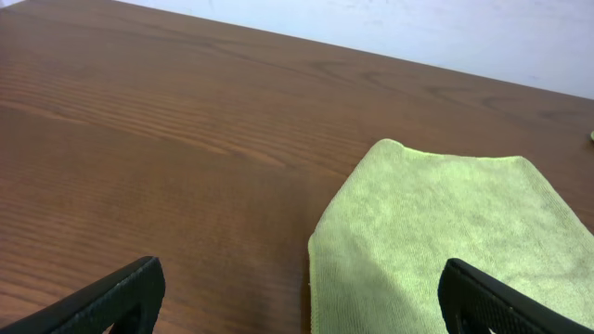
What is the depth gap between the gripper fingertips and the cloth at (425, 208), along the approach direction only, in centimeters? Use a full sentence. Ignoring sideways offset, the cloth at (425, 208) is ahead of the fingertips along the gripper's axis by 18.7 centimeters.
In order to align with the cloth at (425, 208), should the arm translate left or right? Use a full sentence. The side of the gripper that the cloth at (425, 208) is on is the right.
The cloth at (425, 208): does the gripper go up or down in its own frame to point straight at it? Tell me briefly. It's down in the gripper's frame.
